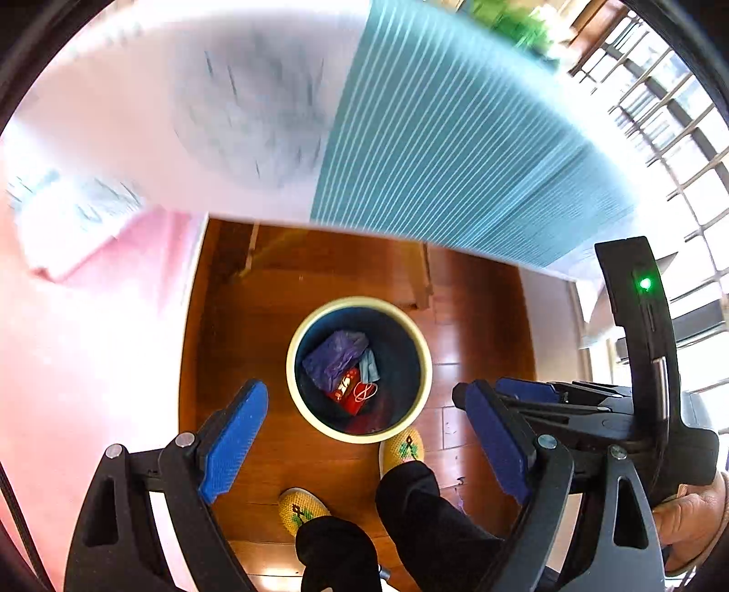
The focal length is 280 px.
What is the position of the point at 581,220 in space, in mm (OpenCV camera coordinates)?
(168, -68, 161)

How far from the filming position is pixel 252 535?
47.5 cm

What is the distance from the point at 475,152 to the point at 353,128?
6.4 cm

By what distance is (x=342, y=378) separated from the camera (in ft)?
1.952

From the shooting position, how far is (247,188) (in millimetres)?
147

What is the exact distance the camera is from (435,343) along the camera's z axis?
30.14 inches

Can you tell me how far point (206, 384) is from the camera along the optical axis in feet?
1.842

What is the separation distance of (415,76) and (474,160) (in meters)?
0.060

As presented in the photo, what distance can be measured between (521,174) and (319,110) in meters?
0.115

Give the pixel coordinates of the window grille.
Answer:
(674,136)

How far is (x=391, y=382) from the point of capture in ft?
1.925

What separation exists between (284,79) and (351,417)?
24.94 inches

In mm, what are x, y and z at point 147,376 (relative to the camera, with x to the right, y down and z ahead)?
(-233, 73, 230)

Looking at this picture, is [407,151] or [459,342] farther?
[459,342]

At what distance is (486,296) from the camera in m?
0.865

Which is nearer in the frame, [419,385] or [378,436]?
[378,436]

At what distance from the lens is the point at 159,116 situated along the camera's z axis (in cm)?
8.4

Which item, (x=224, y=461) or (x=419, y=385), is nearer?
(x=224, y=461)
